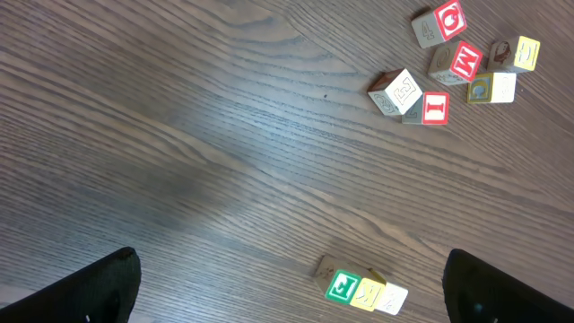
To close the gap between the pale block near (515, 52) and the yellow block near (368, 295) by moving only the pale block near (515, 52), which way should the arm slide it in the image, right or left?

left

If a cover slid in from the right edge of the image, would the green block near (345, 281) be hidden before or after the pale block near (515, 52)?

after

